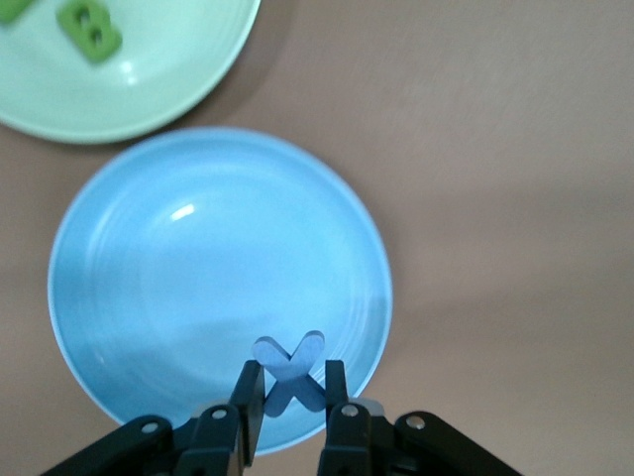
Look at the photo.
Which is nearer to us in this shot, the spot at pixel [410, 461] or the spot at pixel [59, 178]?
The spot at pixel [410, 461]
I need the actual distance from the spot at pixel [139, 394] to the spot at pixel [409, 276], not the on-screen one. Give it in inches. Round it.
~8 inches
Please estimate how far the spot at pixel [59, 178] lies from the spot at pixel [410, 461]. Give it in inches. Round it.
~10 inches
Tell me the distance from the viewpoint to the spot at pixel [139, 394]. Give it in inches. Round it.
~10 inches
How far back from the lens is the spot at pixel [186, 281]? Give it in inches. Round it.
~10 inches
